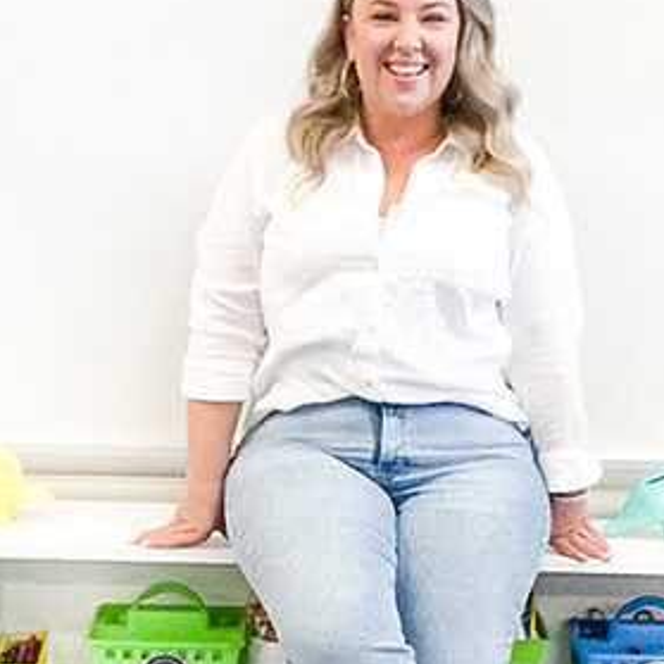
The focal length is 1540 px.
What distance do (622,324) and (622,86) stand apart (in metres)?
0.34

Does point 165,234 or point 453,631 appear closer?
point 453,631

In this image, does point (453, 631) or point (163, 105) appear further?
point (163, 105)

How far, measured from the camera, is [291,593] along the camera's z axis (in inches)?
71.0

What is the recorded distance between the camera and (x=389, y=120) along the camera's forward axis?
2.05 m

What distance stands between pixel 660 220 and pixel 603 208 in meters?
0.09

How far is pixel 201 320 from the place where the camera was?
2081mm

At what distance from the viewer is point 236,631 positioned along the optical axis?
84.7 inches

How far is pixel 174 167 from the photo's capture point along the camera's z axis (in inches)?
89.1

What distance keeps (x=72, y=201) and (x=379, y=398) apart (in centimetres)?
59

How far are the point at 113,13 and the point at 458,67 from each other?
0.53 meters

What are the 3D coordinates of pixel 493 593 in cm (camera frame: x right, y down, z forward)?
(20, 32, 186)

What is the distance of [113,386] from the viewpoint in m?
2.31

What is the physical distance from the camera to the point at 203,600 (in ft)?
7.64

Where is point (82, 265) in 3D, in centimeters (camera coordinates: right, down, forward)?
(-37, -10, 228)

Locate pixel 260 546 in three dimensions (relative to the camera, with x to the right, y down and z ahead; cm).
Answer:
(-9, 26, 188)

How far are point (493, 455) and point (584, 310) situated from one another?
0.37m

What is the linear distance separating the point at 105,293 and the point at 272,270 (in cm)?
37

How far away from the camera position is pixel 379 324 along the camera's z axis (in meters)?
1.97

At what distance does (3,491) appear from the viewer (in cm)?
213

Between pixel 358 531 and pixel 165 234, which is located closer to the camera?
pixel 358 531
